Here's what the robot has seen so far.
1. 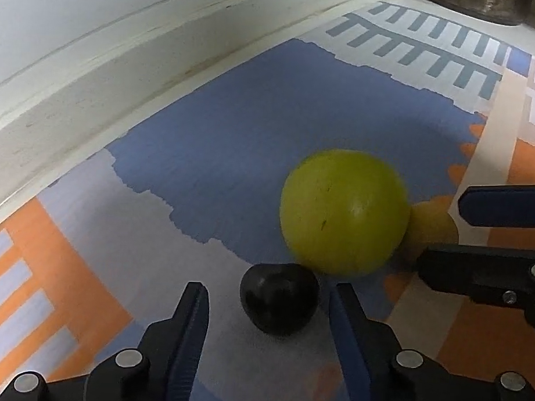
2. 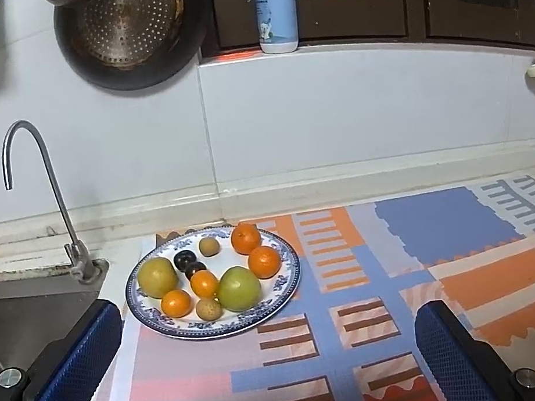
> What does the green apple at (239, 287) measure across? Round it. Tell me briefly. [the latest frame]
The green apple at (239, 287) has a width of 2 inches.
